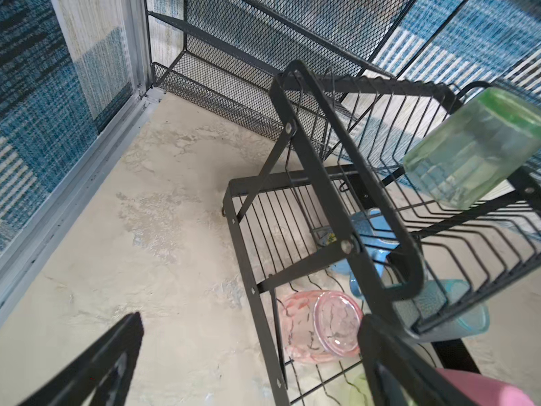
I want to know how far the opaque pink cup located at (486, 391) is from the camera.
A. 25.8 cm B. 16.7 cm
A

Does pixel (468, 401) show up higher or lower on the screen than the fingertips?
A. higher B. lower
B

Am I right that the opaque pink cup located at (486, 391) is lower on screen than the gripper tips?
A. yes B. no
A

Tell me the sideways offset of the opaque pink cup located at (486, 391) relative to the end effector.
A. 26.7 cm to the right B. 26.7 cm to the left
A

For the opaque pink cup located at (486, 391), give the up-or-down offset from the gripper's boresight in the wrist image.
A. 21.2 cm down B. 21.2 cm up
A

